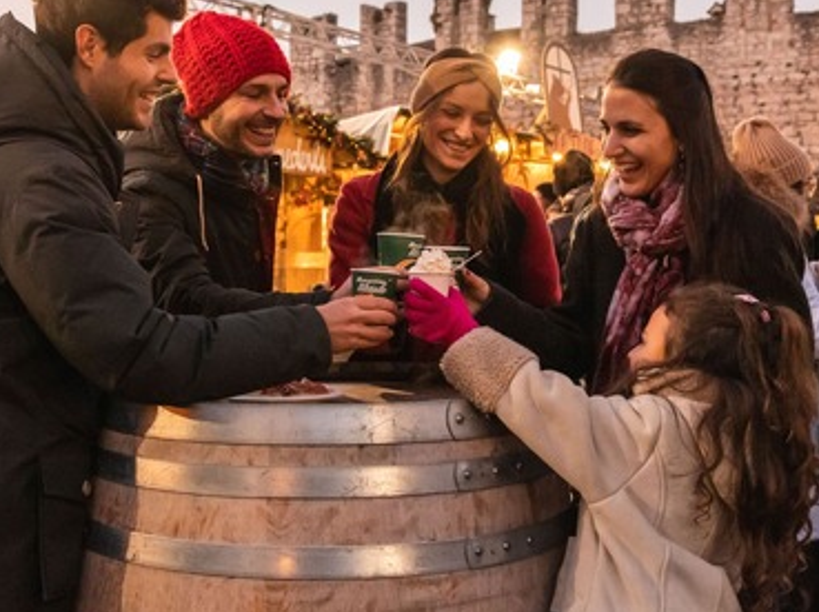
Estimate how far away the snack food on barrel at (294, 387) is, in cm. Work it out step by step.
Opposite edges: (259, 392), (330, 390)
Real size ~ 11.0 cm
Size in the image = sqrt((330 - 259)**2 + (392 - 390)**2) = 71 px
Focal length ~ 1120 px
Depth = focal length * real size / size in the image = 1120 * 11.0 / 71 = 173.5 cm
